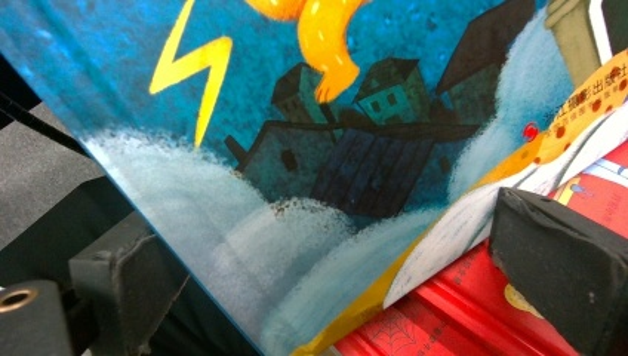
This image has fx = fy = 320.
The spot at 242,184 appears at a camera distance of 6.4 cm.
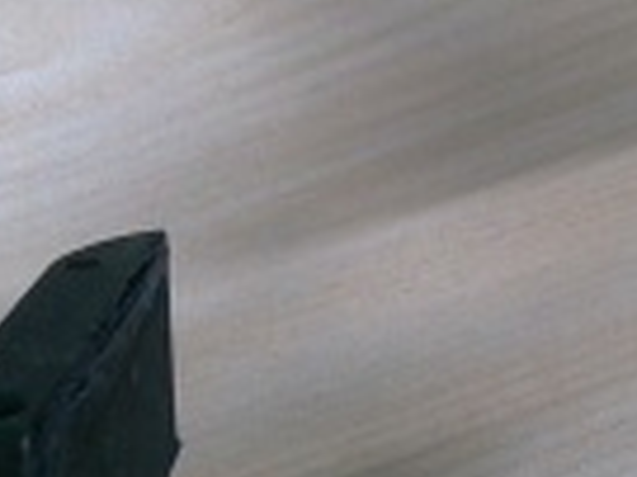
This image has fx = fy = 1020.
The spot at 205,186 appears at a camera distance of 15.2 cm.
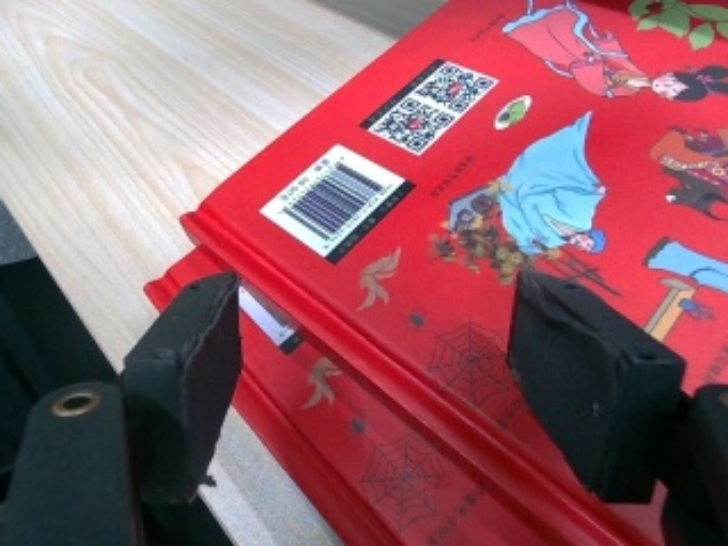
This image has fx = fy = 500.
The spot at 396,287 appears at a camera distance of 12.4 cm.
